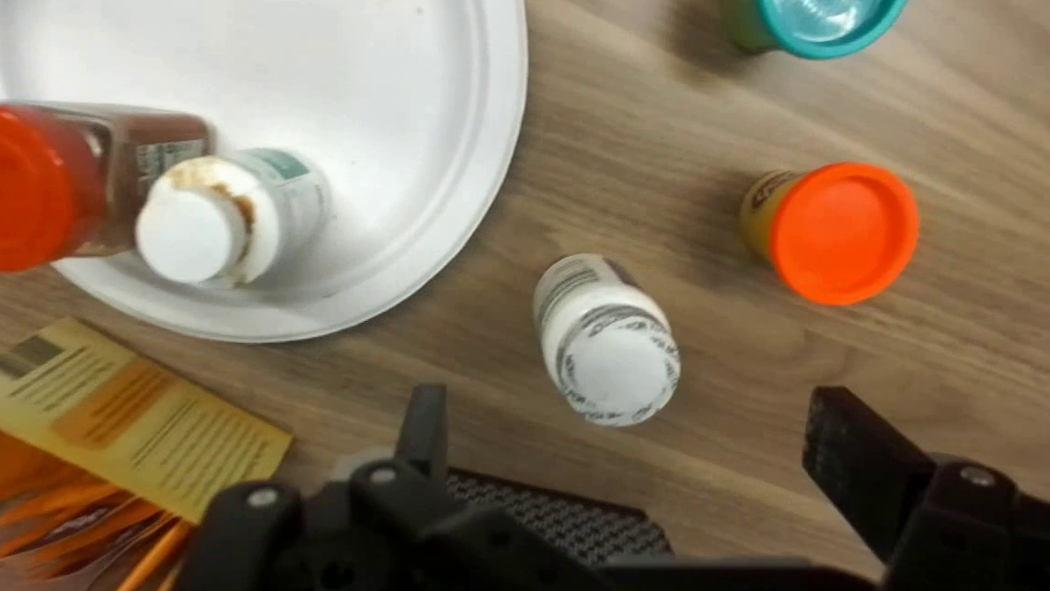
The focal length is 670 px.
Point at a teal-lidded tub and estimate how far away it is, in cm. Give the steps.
Pixel: (821, 18)
Edges: (729, 20), (895, 20)
Span in the image = 895 - 729 = 166 px
Physical span ~ 5.7 cm
Distance = focal length * physical span / span in the image = 670 * 5.7 / 166 = 23.0 cm
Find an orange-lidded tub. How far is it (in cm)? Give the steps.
Pixel: (830, 234)
Edges: (821, 167), (841, 304)
Span in the image = sqrt((841 - 821)**2 + (304 - 167)**2) = 138 px
Physical span ~ 5.0 cm
Distance = focal length * physical span / span in the image = 670 * 5.0 / 138 = 24.3 cm
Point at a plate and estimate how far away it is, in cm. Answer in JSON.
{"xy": [388, 129], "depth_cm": 27.8}
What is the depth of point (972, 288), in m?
0.306
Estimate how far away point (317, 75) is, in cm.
27.1
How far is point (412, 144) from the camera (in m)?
0.280
